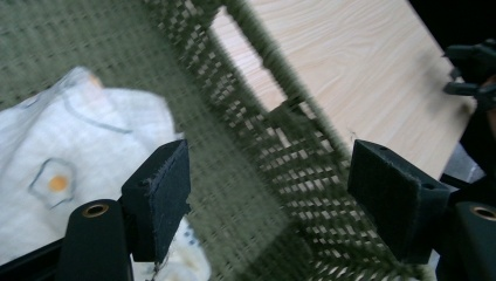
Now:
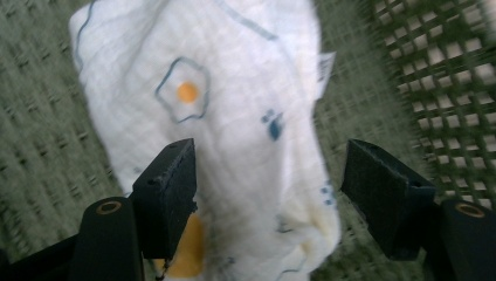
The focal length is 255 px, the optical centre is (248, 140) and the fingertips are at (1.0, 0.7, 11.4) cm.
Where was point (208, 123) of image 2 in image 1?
[77, 204]
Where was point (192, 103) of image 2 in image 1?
[63, 190]
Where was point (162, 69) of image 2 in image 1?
[33, 170]
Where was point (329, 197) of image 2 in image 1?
[191, 238]
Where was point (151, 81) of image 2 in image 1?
[24, 180]
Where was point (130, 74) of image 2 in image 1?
[3, 178]
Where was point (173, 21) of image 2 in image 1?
[41, 134]
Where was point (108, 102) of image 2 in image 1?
out of view
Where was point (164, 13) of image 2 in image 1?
[33, 129]
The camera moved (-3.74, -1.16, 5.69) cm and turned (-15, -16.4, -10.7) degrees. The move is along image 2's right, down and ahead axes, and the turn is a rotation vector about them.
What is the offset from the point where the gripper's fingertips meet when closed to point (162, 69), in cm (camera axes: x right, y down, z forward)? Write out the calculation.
Match in image 1: (33, 170)
Lens distortion: small
With the camera's turn undone = (33, 170) rotated by (15, 16.4, 10.7) degrees = (137, 75)
Disparity in x = 137 - 162 = -25 px
Pixels from centre = 137 - 248 = -111 px
Depth = (focal length * move right - pixels from centre * move ahead) / disparity = (255 * (-3.74) - (-111) * 5.69) / (-25) = (-953.7 - (-631.59)) / (-25) = -322.11 / (-25) = 12.9 cm
Right of the camera = (x - centre x) * depth / focal length = (162 - 248) * 12.9 / 255 = -4.4 cm
Down from the camera = (y - centre y) * depth / focal length = (69 - 140) * 12.9 / 255 = -3.6 cm
Offset = (right, down, depth) - fingertips = (-4.4, -3.6, 12.9) - (1.0, 0.7, 11.4) = (-5.4, -4.3, 1.5) cm
Between the fingers? no
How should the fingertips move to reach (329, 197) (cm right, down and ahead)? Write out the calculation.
Match in image 1: (191, 238)
Lens distortion: small
With the camera's turn undone = (191, 238) rotated by (15, 16.4, 10.7) degrees = (256, 161)
Disparity in x = 256 - 329 = -73 px
Pixels from centre = 256 - 248 = 8 px
Depth = (focal length * move right - pixels from centre * move ahead) / disparity = (255 * (-3.74) - 8 * 5.69) / (-73) = (-953.7 - 45.52) / (-73) = -999.22 / (-73) = 13.7 cm
Right of the camera = (x - centre x) * depth / focal length = (329 - 248) * 13.7 / 255 = 4.4 cm
Down from the camera = (y - centre y) * depth / focal length = (197 - 140) * 13.7 / 255 = 3.1 cm
Offset = (right, down, depth) - fingertips = (4.4, 3.1, 13.7) - (1.0, 0.7, 11.4) = (3.4, 2.4, 2.3) cm
Between the fingers? no
